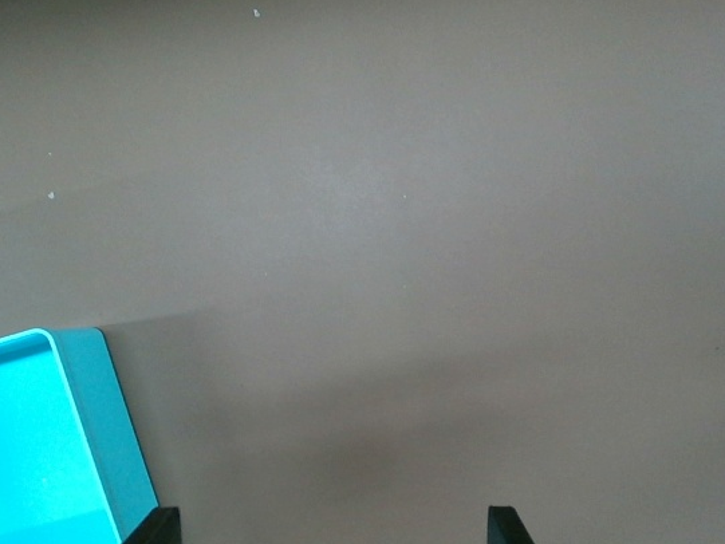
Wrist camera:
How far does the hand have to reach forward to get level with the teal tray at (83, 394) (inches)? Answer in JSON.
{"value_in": 12.3}

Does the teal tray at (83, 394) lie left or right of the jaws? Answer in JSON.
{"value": "left"}

